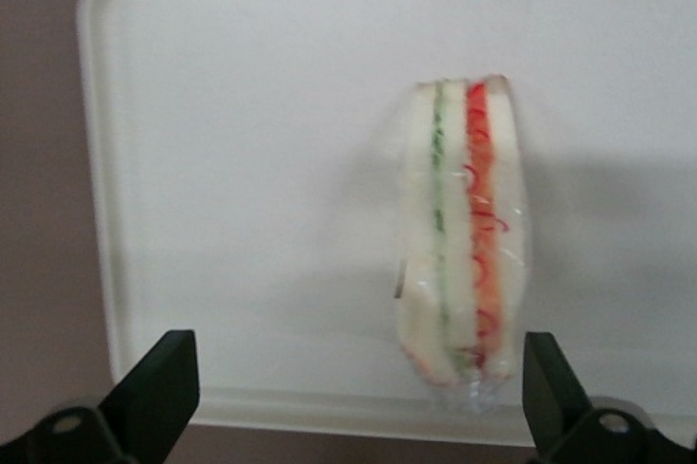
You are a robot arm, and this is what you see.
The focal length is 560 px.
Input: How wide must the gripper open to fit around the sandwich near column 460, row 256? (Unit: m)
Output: Just about 0.056 m.
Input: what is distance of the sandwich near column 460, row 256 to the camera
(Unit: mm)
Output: About 231 mm from the camera.
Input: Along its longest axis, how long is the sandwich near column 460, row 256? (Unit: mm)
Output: Around 149 mm long.
